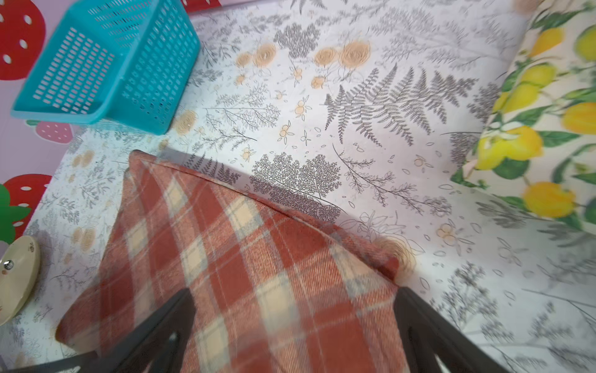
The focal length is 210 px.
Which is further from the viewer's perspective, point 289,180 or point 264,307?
point 289,180

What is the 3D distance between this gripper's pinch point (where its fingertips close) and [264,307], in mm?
130

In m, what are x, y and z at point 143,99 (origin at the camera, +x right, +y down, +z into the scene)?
(-0.230, -0.118, 0.319)

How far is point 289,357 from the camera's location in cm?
18.0

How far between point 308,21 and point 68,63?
20.88 inches

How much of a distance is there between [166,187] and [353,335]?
0.976ft

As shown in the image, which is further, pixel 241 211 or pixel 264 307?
pixel 241 211

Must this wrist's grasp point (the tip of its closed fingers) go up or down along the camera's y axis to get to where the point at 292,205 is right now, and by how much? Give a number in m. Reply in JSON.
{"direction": "up", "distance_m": 0.024}

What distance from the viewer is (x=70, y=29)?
451mm

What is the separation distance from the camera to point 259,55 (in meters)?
0.34

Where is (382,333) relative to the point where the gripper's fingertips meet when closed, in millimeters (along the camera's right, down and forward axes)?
(67, 57, 63)

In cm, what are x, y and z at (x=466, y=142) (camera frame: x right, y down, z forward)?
(16.5, -3.6, 20.0)

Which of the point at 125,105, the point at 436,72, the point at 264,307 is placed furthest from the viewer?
the point at 125,105

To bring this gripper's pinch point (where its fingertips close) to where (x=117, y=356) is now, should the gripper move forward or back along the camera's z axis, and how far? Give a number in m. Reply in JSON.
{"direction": "back", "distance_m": 0.034}

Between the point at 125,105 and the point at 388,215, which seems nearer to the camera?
the point at 388,215

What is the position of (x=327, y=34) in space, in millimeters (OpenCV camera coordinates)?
(48, -200, 303)

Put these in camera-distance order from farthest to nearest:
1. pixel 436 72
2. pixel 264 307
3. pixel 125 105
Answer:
pixel 125 105
pixel 436 72
pixel 264 307

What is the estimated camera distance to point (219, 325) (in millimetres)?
225

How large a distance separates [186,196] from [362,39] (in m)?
0.31

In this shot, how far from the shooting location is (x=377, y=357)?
151mm

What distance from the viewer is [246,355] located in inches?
7.95

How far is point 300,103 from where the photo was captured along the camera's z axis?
286mm

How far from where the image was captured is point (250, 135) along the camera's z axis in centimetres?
30.3

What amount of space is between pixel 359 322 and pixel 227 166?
0.24m

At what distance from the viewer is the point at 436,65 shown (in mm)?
232

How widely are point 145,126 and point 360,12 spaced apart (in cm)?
36.4

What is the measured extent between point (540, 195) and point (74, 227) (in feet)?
2.14
